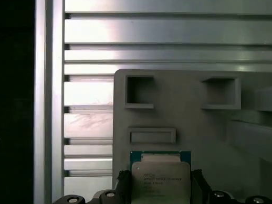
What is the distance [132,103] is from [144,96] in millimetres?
42

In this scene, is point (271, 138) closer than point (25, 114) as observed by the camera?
Yes

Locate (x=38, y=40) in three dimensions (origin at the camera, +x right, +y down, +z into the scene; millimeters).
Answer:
(-123, -78, 266)

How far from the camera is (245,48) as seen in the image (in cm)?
26.0

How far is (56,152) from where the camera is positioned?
0.874 ft

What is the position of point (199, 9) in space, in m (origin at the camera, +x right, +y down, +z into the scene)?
(0.082, -0.120, 0.261)

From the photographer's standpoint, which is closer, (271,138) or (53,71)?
(271,138)

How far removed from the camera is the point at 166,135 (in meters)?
0.245

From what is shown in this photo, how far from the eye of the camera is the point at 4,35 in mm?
1112

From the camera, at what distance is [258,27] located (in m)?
0.259

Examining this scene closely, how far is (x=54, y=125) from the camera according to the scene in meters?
0.267

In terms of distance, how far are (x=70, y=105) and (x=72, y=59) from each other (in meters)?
0.059

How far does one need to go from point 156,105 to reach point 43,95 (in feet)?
0.463

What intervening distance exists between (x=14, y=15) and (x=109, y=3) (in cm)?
108.0

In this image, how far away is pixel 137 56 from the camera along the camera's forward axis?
0.868 feet

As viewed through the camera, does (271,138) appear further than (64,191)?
No

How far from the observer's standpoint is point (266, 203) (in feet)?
0.330

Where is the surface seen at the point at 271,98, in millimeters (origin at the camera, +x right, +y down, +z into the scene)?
(151, -4, 223)

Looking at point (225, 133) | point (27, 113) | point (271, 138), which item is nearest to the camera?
point (271, 138)

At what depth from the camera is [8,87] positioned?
1.118 metres

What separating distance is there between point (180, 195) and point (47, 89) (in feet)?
0.669

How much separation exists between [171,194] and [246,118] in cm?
16.2

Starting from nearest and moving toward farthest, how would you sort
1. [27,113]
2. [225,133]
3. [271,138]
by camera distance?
1. [271,138]
2. [225,133]
3. [27,113]
